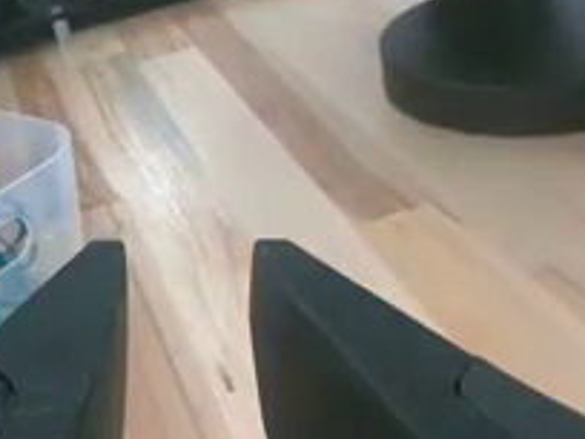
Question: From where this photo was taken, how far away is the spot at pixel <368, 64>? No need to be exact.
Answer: 58 cm

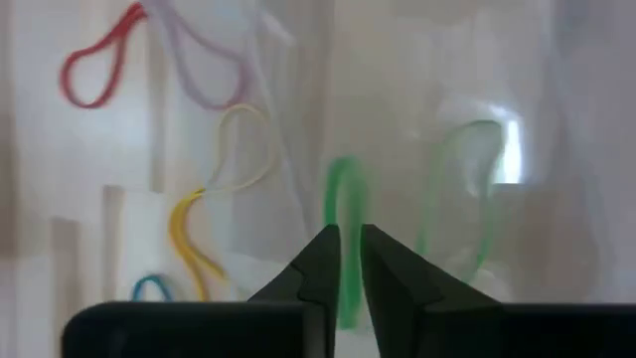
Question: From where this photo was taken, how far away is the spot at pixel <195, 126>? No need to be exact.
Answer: 17 cm

